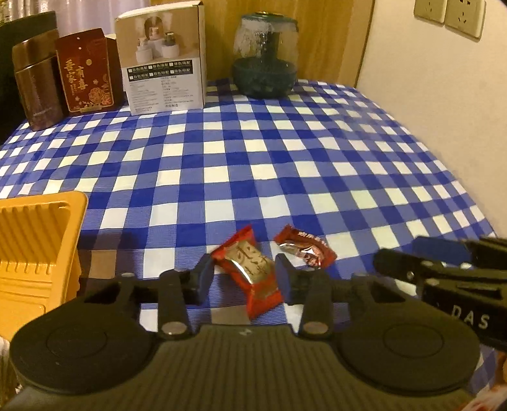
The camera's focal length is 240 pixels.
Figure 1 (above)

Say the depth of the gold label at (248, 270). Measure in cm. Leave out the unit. 15.3
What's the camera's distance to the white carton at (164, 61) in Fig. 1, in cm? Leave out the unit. 30.7
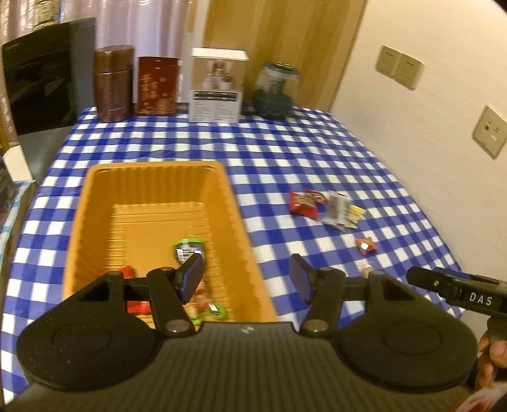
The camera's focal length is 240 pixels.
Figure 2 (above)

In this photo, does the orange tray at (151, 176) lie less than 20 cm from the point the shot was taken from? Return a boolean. False
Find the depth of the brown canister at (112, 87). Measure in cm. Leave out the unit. 46.6
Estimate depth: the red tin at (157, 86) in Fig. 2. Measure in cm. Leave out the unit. 51.9
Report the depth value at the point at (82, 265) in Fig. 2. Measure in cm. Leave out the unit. 21.2
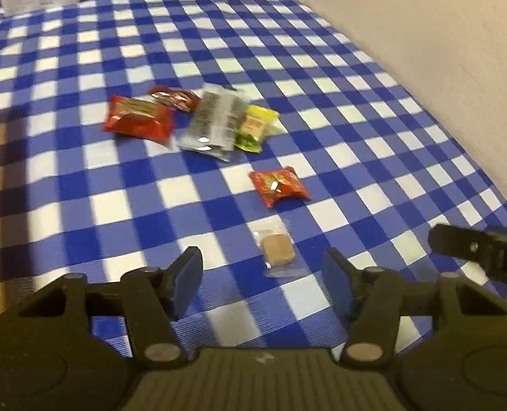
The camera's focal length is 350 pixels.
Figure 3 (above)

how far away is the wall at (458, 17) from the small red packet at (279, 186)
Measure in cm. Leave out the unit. 33.1
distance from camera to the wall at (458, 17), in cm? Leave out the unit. 33.3
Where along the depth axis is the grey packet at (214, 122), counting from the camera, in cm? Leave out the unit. 29.1
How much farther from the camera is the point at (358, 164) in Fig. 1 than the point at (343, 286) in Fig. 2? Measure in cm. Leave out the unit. 22.5
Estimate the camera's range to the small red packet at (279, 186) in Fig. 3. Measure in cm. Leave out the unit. 27.5
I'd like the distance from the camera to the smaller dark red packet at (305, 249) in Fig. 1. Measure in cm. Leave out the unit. 19.6
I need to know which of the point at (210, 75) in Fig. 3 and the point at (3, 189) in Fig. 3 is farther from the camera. point at (210, 75) in Fig. 3
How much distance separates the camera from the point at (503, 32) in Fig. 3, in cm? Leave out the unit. 28.8
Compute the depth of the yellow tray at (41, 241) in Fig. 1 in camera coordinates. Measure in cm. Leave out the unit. 15.1
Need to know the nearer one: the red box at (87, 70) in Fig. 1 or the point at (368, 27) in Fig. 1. red box at (87, 70) in Fig. 1
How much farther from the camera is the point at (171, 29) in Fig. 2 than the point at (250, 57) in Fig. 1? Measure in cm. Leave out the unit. 73.5
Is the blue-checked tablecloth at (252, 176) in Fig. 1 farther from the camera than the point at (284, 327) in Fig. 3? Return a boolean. True
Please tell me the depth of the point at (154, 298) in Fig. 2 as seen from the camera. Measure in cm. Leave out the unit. 7.3
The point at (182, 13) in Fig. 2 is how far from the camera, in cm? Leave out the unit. 104.4
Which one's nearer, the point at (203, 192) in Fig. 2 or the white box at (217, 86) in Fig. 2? point at (203, 192) in Fig. 2
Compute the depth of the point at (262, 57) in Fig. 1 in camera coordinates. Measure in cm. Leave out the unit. 36.6
